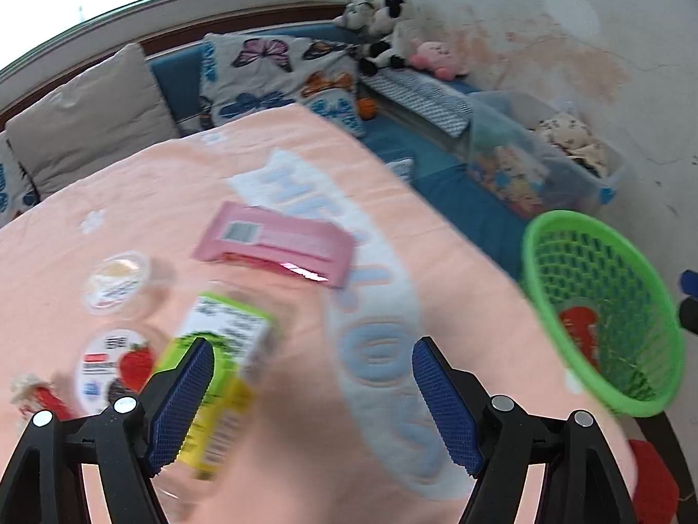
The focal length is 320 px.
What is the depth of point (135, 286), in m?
0.218
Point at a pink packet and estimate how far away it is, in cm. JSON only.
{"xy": [259, 237], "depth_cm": 24.7}
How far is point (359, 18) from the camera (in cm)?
100.2
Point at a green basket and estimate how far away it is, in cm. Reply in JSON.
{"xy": [574, 258], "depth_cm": 32.2}
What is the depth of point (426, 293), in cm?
23.6
